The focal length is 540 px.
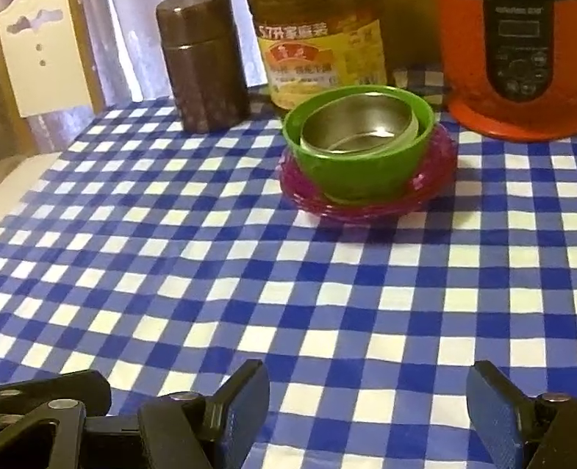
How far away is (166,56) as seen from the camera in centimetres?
75.1

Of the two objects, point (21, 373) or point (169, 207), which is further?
point (169, 207)

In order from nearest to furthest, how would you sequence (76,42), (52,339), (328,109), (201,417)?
(201,417) → (52,339) → (328,109) → (76,42)

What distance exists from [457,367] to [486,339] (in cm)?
3.5

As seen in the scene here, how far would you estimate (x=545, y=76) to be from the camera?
54.1cm

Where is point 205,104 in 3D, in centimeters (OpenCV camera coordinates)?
(-12.3, -18.7, 77.7)

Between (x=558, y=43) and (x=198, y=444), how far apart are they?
576mm

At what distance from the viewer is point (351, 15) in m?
0.61

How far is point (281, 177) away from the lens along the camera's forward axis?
22.16 inches

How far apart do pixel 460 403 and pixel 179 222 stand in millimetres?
385

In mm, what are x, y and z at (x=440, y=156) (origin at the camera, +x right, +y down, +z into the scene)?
(151, -78, 530)

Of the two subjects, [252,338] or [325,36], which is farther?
[325,36]

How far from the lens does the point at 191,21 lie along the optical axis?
0.71 m

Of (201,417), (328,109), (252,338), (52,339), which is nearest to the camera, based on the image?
(201,417)

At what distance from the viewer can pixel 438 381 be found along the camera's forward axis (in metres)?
0.38

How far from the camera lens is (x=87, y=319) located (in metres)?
0.52

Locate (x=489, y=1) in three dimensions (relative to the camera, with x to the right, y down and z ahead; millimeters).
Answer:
(206, -250, 516)

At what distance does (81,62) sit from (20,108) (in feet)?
1.10

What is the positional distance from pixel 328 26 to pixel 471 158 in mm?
228

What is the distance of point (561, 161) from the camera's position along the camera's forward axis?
0.56m

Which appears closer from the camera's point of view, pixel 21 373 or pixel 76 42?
pixel 21 373

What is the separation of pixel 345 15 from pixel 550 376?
0.46 meters

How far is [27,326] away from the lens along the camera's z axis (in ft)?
1.73
